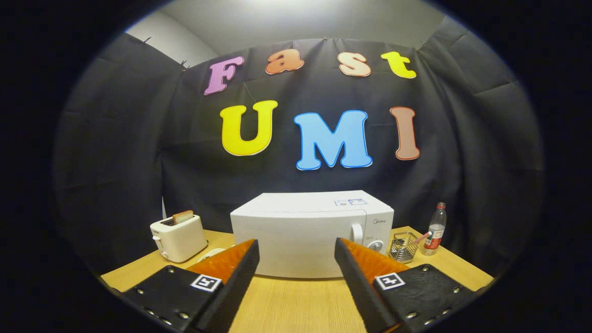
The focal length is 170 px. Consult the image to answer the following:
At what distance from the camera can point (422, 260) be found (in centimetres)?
33.4

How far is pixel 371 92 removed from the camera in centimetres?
71.4

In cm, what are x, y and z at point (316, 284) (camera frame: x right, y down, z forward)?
(5.3, 35.4, 33.6)

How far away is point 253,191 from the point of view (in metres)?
0.775

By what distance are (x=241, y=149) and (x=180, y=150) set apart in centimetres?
39.3

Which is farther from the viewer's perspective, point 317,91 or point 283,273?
point 317,91

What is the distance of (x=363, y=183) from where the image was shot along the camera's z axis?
2.314 ft

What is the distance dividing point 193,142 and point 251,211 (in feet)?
2.223

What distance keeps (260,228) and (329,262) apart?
19.4 cm

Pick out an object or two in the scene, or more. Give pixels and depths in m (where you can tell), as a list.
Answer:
- toaster (178, 237): 0.414 m
- wire basket (403, 246)
- table (294, 303)
- bottle (434, 234): 0.349 m
- microwave (311, 233): 0.340 m

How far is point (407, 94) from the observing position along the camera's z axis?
26.42 inches

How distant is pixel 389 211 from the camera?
1.017 ft

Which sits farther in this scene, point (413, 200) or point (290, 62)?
point (290, 62)

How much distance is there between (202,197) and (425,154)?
1157 mm

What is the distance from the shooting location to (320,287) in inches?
12.70

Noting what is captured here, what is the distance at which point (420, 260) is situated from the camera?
1.108ft

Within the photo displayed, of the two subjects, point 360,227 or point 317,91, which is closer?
point 360,227

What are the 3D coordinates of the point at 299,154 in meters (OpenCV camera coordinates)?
(0.015, -0.061, 0.768)
